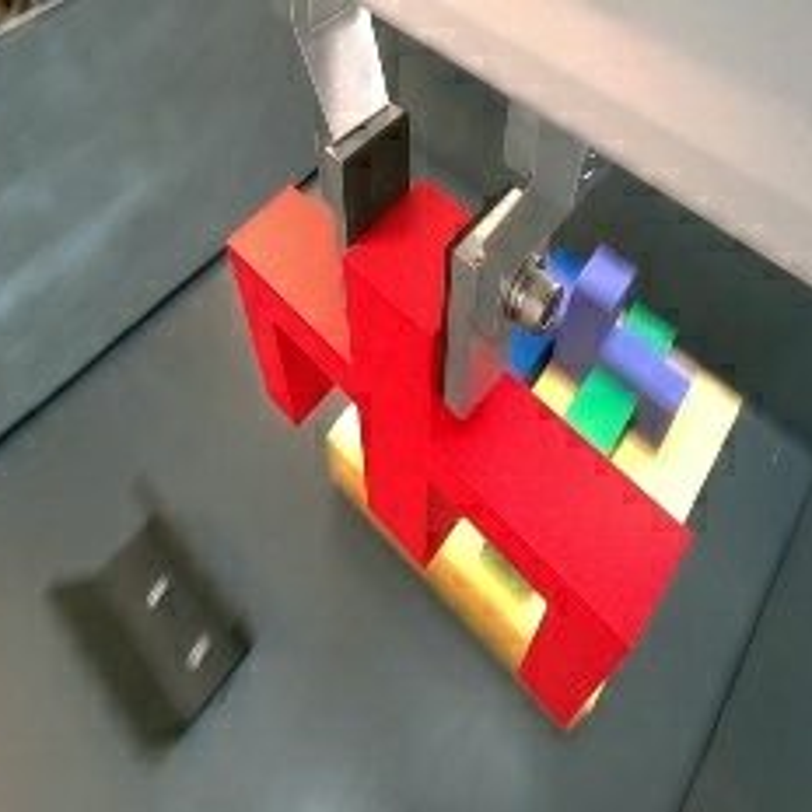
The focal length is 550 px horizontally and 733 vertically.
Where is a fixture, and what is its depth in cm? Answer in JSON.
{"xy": [162, 617], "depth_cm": 40.3}
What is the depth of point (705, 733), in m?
0.38
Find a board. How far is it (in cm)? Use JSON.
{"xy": [502, 589], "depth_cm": 36.5}
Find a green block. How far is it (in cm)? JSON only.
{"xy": [603, 411], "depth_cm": 39.1}
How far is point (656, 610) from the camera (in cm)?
41.7
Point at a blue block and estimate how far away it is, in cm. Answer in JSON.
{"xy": [607, 299], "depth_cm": 37.1}
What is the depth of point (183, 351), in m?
0.51
